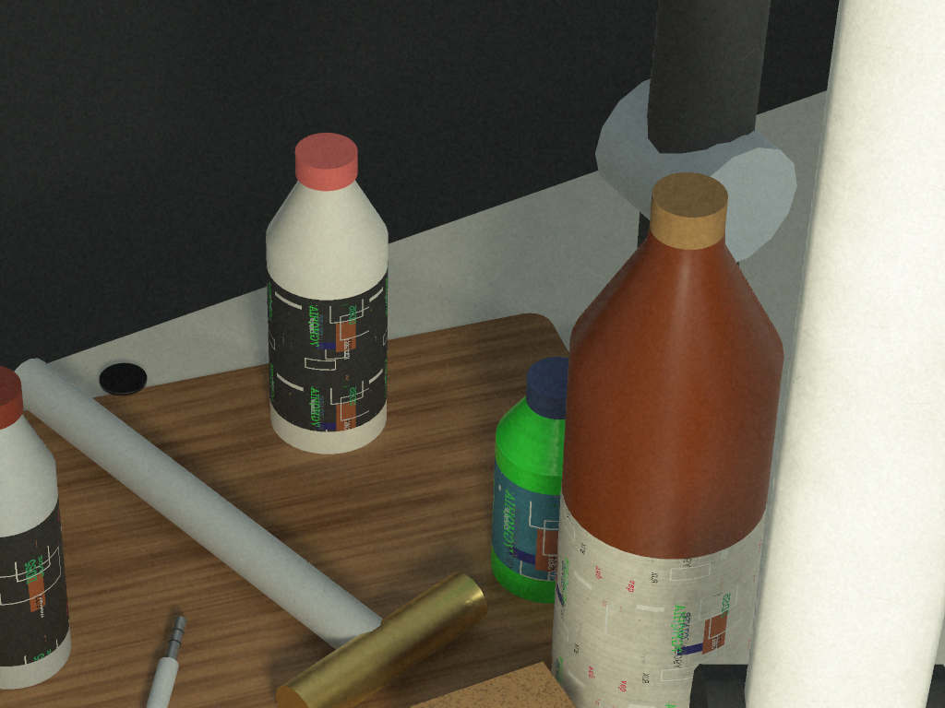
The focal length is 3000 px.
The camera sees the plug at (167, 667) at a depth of 1.39 meters.
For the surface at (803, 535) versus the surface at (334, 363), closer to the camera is the surface at (803, 535).
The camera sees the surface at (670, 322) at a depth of 1.19 meters.
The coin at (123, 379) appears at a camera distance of 1.56 meters.
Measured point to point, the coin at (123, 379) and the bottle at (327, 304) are 0.15 meters apart.
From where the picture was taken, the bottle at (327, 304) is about 1.46 meters away.
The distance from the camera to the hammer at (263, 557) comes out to 1.43 meters.
